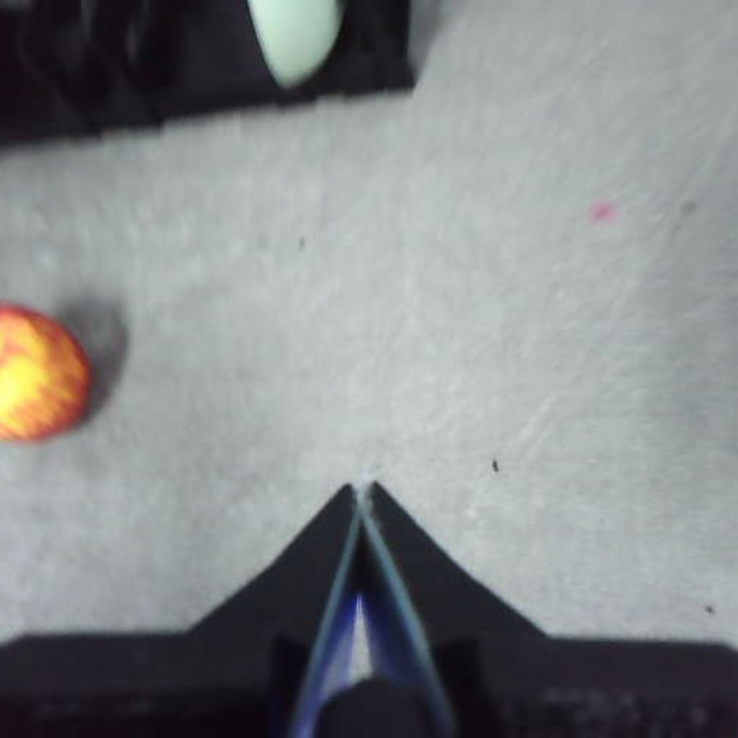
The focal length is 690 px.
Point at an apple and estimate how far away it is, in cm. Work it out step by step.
Position in the image: (11, 374)
Endpoints: (13, 305), (13, 440)
Span in pixels = 440 − 305 = 135 px
Actual span ≈ 7.2 cm
Distance = focal length × actual span / span in pixels = 690 × 7.2 / 135 = 36.8 cm
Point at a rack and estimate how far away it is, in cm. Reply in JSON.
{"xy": [152, 69], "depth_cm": 44.5}
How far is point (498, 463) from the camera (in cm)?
32.2
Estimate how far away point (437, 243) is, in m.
0.362
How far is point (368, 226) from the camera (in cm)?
37.8
